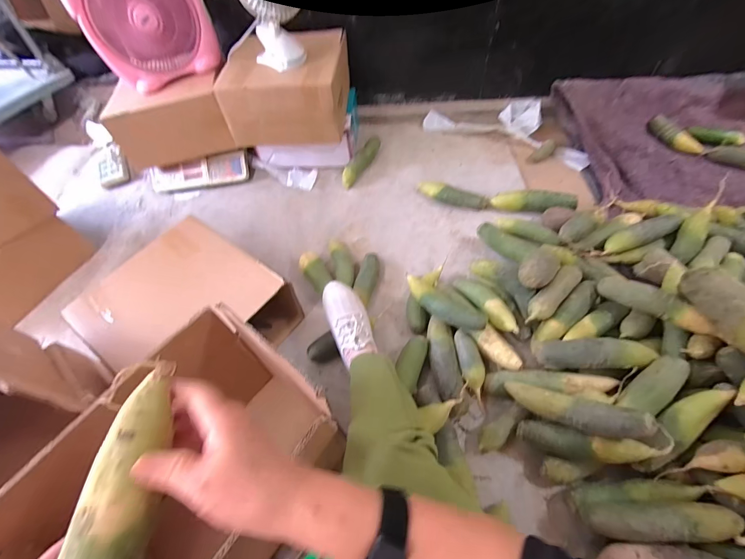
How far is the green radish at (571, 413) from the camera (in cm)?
62.3
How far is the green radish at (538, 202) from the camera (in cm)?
102.2
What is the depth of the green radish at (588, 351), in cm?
69.7
